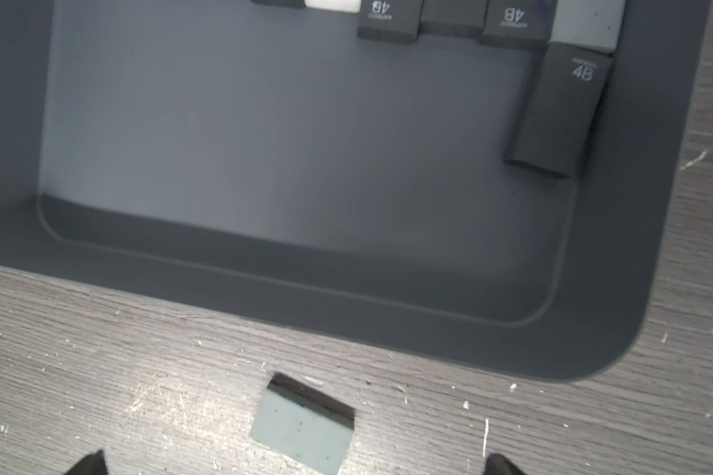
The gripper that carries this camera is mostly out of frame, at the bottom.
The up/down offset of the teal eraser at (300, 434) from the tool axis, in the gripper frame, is 62mm down.
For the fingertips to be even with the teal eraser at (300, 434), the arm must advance 62mm.
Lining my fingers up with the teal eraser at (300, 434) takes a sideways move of 2mm to the left.
